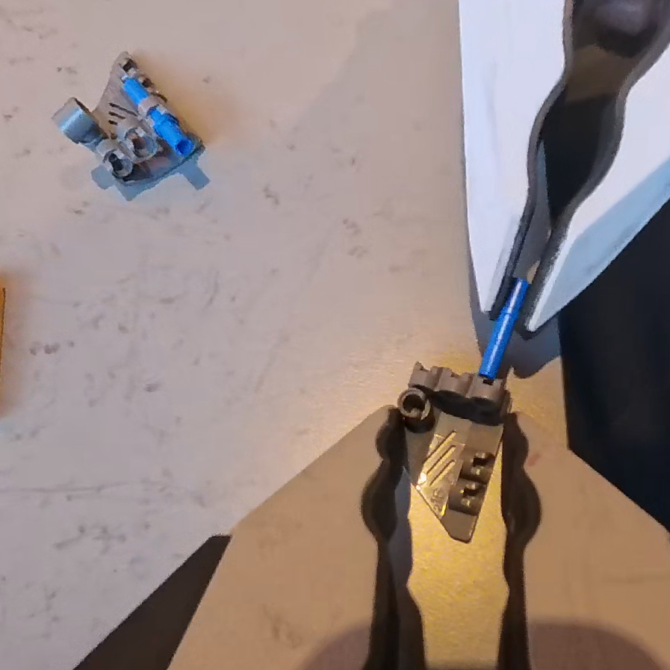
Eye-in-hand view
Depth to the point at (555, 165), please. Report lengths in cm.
roughly 19.3 cm

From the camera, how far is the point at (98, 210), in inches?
roughly 7.7 in

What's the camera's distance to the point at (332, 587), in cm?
roughly 8.1 cm

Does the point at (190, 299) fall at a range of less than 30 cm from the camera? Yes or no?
yes

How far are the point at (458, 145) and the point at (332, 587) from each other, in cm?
roughly 14.3 cm

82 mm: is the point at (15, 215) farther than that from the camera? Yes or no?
yes

